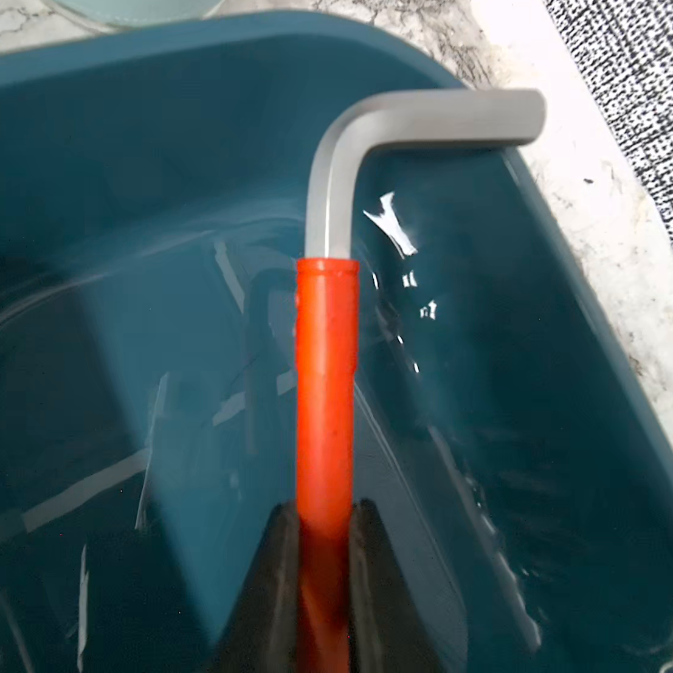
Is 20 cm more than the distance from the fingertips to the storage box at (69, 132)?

yep

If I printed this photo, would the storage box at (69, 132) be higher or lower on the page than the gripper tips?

higher

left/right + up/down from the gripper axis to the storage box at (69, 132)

left 5.0 cm; up 8.0 cm

